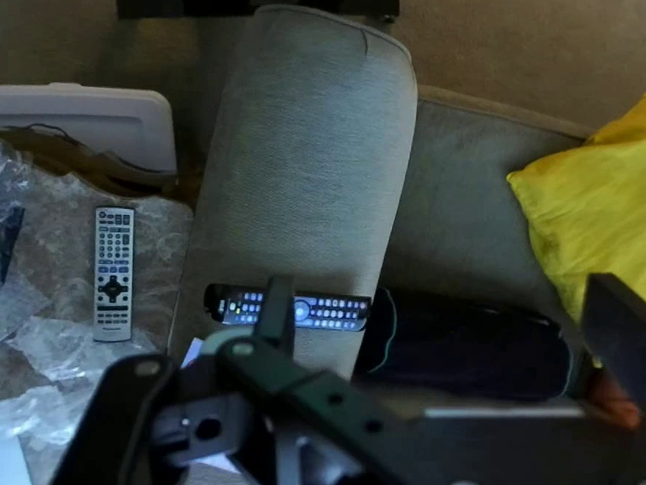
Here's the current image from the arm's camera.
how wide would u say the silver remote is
5.2 centimetres
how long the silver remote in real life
19.3 centimetres
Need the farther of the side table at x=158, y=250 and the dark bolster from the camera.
the dark bolster
